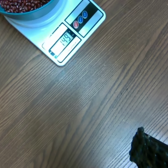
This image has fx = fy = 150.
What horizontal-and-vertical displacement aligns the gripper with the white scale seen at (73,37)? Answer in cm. Right by 2.4 centimetres, up by 2.0 centimetres.
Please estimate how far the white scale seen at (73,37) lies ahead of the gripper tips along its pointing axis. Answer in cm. 26.3 centimetres.
